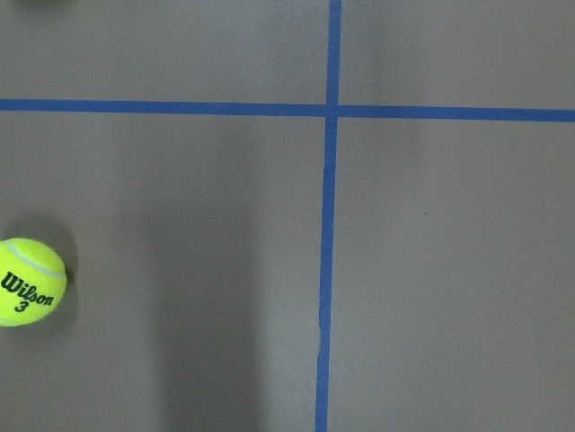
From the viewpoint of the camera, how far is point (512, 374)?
35.1 cm

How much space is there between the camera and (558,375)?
1.148 feet

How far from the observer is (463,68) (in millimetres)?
346

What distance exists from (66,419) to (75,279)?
0.412ft

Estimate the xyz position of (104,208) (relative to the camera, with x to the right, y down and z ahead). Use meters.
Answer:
(-0.159, -0.005, 0.359)

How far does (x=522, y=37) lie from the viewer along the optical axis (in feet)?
1.128

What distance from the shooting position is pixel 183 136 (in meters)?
0.356

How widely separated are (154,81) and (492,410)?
404 millimetres

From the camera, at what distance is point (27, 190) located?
1.186 feet

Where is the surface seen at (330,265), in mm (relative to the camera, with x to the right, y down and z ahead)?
(36, 44, 354)

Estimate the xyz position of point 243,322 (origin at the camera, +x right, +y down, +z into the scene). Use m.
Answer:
(-0.038, 0.093, 0.358)

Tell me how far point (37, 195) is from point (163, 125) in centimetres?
12.7

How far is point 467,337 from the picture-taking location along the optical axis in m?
0.352

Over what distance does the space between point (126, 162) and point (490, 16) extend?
331mm

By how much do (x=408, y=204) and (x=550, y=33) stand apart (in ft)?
0.603

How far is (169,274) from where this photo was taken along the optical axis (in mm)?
359

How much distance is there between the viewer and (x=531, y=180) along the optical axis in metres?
0.347

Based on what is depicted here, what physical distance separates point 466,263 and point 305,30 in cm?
23.9
